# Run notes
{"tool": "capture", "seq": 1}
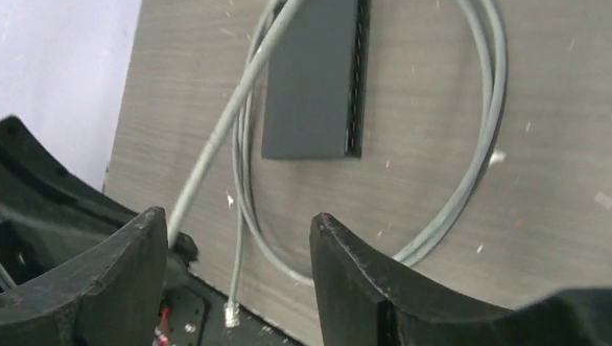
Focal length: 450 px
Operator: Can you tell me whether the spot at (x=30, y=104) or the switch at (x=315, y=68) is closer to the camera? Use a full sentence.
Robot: Between the spot at (x=30, y=104) and the switch at (x=315, y=68), the one closer to the camera is the switch at (x=315, y=68).
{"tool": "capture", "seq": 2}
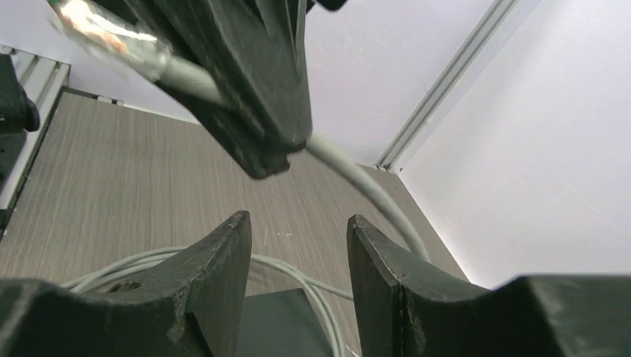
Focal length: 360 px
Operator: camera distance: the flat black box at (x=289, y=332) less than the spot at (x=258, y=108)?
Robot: Nope
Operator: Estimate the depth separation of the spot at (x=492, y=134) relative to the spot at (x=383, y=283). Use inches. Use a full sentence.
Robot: From the camera, the spot at (x=492, y=134) is more distant than the spot at (x=383, y=283) by 25.7 inches.
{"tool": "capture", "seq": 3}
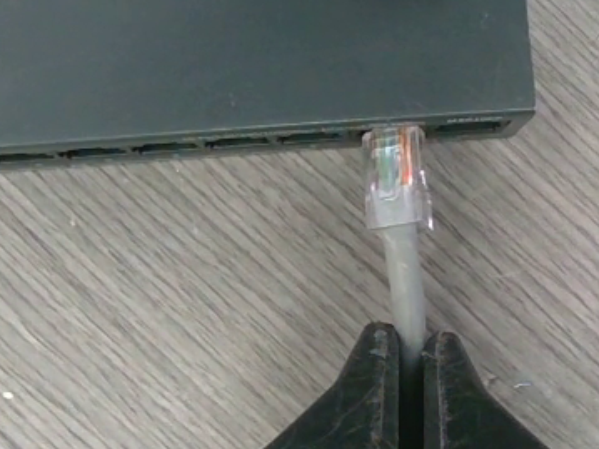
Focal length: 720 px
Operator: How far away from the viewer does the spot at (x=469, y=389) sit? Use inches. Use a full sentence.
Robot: Along the camera's viewing axis, the spot at (x=469, y=389) is 4.0 inches out.
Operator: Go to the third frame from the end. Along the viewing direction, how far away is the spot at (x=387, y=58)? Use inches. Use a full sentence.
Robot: The range from the camera to the spot at (x=387, y=58) is 15.3 inches.
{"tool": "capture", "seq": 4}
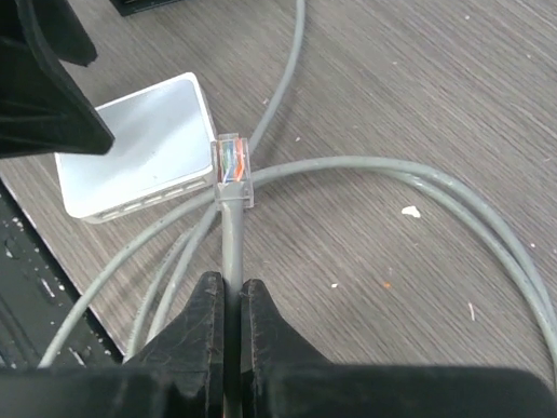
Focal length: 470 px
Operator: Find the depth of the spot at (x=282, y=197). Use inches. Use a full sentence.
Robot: In camera coordinates, the spot at (x=282, y=197) has a depth of 11.6 inches.
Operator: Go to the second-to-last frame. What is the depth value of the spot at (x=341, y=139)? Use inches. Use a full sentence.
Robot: Relative to the camera, the spot at (x=341, y=139) sits at a depth of 5.7 inches.
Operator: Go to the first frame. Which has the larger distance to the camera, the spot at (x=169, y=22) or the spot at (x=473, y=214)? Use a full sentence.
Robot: Between the spot at (x=169, y=22) and the spot at (x=473, y=214), the one lying at greater depth is the spot at (x=169, y=22).
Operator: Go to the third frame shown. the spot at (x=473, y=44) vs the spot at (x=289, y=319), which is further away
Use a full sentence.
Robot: Depth comparison of the spot at (x=473, y=44) and the spot at (x=289, y=319): the farther is the spot at (x=289, y=319).
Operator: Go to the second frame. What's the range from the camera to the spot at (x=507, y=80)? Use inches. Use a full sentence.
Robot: Along the camera's viewing axis, the spot at (x=507, y=80) is 28.8 inches out.
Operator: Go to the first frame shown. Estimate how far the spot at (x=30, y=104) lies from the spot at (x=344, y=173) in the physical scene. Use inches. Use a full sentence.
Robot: The estimated distance from the spot at (x=30, y=104) to the spot at (x=344, y=173) is 21.8 inches.
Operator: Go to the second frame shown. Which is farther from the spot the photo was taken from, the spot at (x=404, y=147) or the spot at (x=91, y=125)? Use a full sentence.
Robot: Seen from the camera, of the spot at (x=404, y=147) and the spot at (x=91, y=125) the further one is the spot at (x=404, y=147).
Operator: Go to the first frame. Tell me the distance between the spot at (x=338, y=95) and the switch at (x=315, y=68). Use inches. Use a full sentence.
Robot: The spot at (x=338, y=95) and the switch at (x=315, y=68) are 1.6 inches apart.
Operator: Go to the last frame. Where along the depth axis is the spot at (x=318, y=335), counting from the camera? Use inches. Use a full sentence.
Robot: The distance from the camera to the spot at (x=318, y=335) is 10.7 inches.
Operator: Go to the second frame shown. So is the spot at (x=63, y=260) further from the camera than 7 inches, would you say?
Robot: Yep
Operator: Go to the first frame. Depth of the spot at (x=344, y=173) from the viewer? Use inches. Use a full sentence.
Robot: Measured from the camera, the spot at (x=344, y=173) is 15.9 inches away.
